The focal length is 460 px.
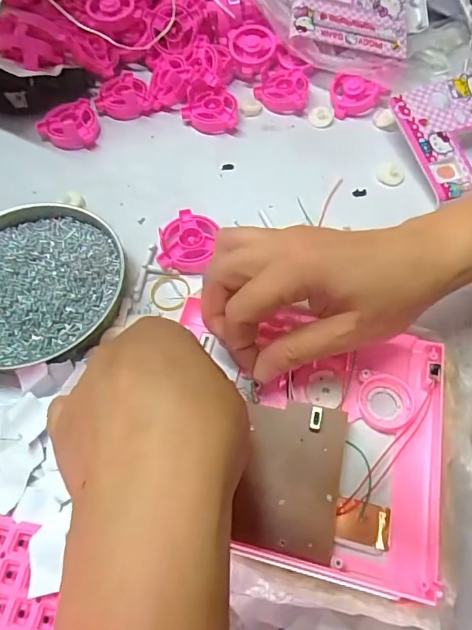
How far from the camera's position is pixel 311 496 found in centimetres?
24.4

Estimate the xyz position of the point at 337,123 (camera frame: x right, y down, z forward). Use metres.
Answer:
(0.098, -0.186, 0.429)

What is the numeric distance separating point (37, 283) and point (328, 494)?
252 mm

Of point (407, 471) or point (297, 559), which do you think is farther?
point (407, 471)

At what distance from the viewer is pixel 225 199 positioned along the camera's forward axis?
392 mm

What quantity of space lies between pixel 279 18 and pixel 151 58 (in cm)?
13.7

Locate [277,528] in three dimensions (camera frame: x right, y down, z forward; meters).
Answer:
(0.021, 0.106, 0.238)

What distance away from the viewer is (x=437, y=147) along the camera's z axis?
37.6cm

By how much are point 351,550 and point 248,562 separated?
0.053 meters

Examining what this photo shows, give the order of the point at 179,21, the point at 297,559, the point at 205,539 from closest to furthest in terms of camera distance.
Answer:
1. the point at 205,539
2. the point at 297,559
3. the point at 179,21

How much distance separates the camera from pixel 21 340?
0.328 metres

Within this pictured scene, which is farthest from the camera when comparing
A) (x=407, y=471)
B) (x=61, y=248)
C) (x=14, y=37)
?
(x=14, y=37)

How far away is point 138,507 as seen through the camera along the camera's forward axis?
0.146 metres

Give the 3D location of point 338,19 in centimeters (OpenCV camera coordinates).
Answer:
(10.1, -29.2, 43.0)

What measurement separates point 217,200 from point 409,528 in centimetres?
27.9

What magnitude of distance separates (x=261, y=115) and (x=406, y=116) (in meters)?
0.137

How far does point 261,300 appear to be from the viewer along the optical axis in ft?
0.765

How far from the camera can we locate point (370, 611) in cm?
22.1

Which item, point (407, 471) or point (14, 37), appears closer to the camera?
point (407, 471)

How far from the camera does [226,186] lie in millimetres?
400

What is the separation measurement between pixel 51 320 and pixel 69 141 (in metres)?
0.183

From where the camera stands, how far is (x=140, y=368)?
7.29 inches

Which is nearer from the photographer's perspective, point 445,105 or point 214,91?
point 445,105
